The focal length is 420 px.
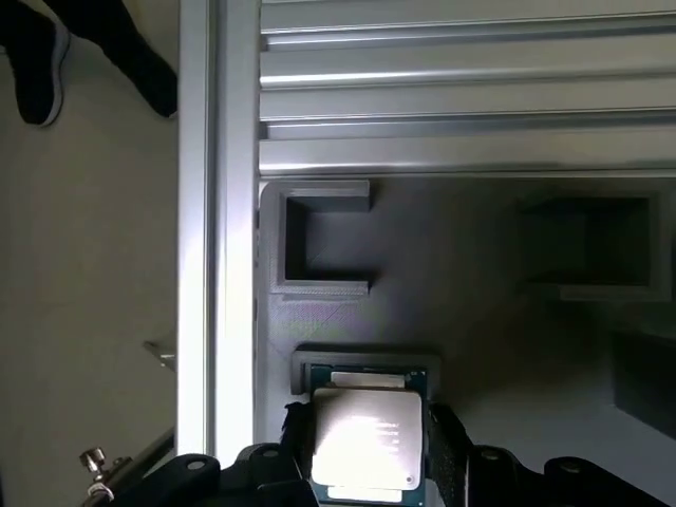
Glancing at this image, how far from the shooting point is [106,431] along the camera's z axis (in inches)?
42.84

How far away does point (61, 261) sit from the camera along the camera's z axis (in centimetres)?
111.7

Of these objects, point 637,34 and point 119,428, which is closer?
point 637,34

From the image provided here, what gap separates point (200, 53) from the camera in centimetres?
18.8

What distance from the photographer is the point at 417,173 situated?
0.588 ft

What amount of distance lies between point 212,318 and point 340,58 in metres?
0.130

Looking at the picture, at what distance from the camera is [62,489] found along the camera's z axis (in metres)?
1.102

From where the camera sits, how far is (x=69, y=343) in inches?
43.60

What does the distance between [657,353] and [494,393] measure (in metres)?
0.058

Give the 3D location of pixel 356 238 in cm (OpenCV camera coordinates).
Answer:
(0.8, -0.8, 17.4)

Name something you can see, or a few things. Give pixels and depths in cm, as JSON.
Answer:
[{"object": "grey holder", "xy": [429, 362], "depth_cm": 16.2}, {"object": "cpu", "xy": [368, 437], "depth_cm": 15.8}]

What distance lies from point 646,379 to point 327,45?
18.3 cm

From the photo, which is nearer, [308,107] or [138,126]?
[308,107]

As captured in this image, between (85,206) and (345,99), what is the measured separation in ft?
3.793

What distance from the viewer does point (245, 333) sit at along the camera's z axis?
0.184 m

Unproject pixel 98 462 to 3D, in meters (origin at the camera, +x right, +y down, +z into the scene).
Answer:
(-0.219, 0.187, 0.377)

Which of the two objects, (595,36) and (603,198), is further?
(595,36)

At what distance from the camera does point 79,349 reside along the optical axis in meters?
1.103
